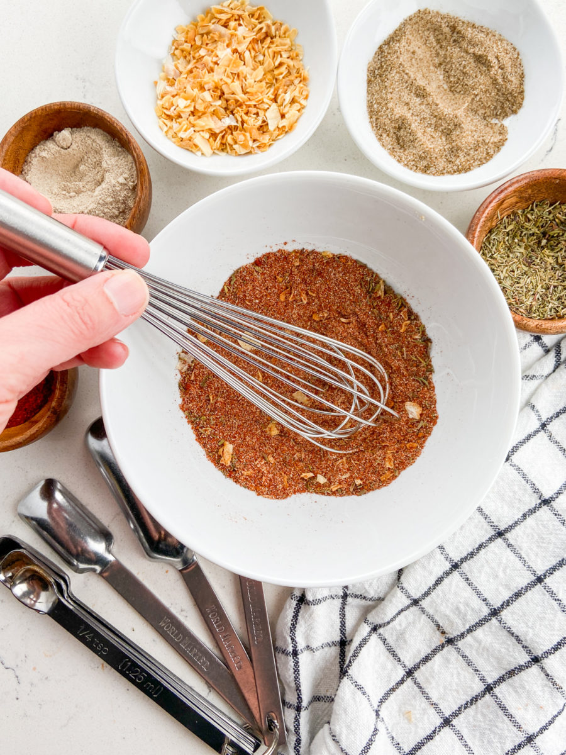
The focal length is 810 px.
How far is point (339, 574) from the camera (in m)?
0.276
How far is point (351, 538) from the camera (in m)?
0.287
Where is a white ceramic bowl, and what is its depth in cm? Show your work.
Pixel: (309, 516)
Opposite edges: (234, 570), (412, 199)
Apparent size = √((412 − 234)² + (570 − 199)²) = 411 px
Actual size ≈ 14.4 cm
Distance = focal length × actual size / apparent size = 810 × 14.4 / 411 = 28.4 cm
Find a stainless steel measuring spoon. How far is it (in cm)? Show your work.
Pixel: (200, 585)
Opposite edges: (87, 431), (283, 741)
Apparent size = √((283 − 87)² + (741 − 431)²) = 367 px
Actual size ≈ 14.1 cm
Distance = focal length × actual size / apparent size = 810 × 14.1 / 367 = 31.1 cm
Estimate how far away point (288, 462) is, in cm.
29.5
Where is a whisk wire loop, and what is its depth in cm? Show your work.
Pixel: (273, 361)
Opposite edges: (105, 265), (395, 415)
Apparent size = √((395 − 105)² + (415 − 265)²) = 326 px
Actual size ≈ 11.4 cm
Distance = focal length × actual size / apparent size = 810 × 11.4 / 326 = 28.3 cm
